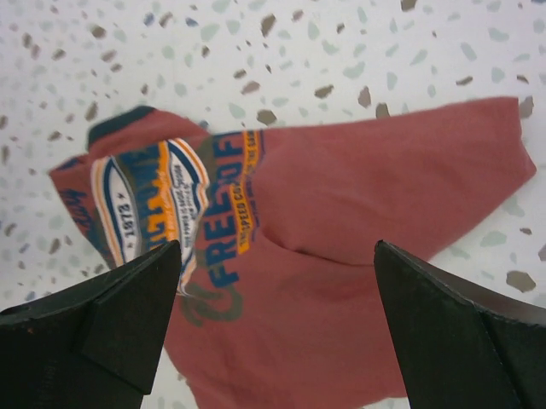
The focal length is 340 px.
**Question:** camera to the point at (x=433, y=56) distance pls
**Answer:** 306 mm.

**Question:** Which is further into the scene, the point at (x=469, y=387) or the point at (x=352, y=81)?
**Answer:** The point at (x=352, y=81).

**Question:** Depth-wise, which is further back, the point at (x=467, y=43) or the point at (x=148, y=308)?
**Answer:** The point at (x=467, y=43).

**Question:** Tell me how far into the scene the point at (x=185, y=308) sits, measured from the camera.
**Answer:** 318 mm.

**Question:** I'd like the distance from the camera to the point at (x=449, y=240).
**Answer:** 266 mm.

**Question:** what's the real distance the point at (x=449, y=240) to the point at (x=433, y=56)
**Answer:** 171 mm.

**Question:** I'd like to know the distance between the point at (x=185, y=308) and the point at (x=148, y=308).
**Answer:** 220 mm.

